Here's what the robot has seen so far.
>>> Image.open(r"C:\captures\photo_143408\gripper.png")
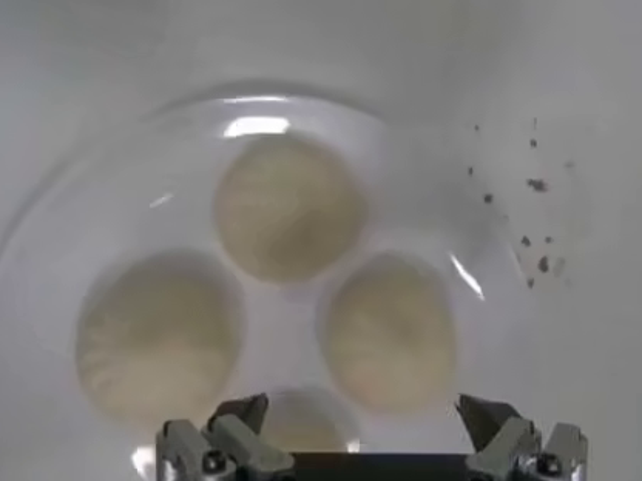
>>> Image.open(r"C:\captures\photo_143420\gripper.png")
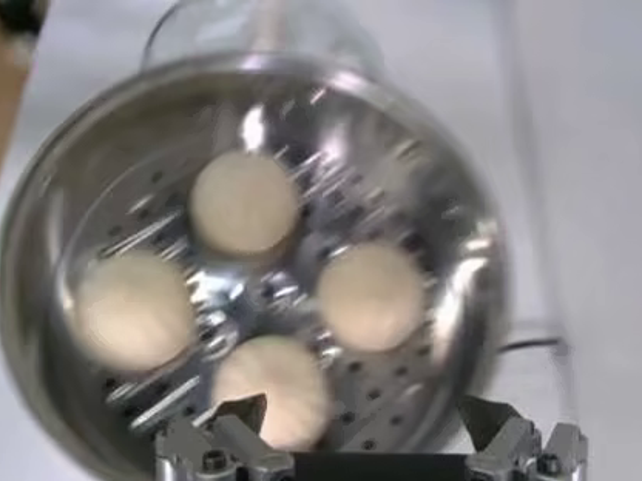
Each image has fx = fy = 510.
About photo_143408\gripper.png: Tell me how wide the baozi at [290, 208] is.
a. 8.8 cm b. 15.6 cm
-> a
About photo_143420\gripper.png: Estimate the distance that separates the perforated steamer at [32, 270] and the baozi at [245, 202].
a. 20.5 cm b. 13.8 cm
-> b
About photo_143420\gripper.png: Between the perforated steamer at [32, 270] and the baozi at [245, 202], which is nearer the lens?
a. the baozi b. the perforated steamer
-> b
